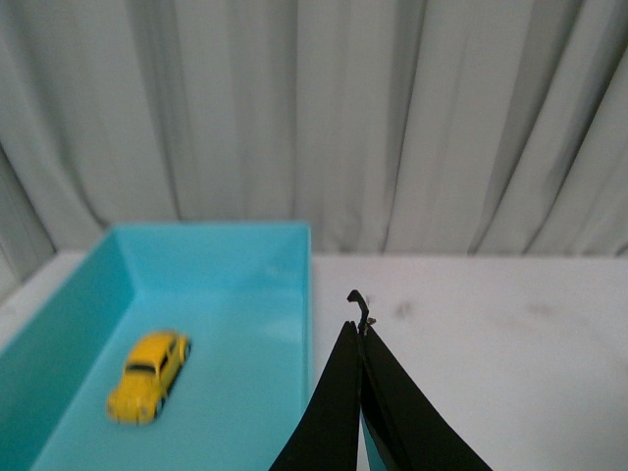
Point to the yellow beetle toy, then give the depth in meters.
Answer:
[150,373], 0.365 meters

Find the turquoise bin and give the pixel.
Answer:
[224,246]

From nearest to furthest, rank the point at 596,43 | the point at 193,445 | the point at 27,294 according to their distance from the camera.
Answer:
the point at 193,445 < the point at 596,43 < the point at 27,294

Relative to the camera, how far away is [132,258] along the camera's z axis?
19.43 inches

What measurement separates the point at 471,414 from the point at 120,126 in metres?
0.51

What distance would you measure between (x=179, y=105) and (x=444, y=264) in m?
0.43

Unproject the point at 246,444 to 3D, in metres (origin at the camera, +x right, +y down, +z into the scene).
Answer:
(-0.058, 0.178, 0.341)

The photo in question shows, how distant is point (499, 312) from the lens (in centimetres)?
50.1

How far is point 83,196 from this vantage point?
0.54 meters

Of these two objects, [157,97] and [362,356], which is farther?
[157,97]

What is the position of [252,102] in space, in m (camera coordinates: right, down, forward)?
(-0.072, -0.164, 0.464)

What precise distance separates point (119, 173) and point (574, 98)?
1.869ft

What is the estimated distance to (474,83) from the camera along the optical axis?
44.2 centimetres

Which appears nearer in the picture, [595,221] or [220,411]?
[220,411]

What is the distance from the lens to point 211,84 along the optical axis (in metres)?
0.45

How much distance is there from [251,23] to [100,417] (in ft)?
1.39

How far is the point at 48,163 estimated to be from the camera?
0.50 m

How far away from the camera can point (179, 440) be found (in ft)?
1.13

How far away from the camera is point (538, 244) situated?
1.953ft
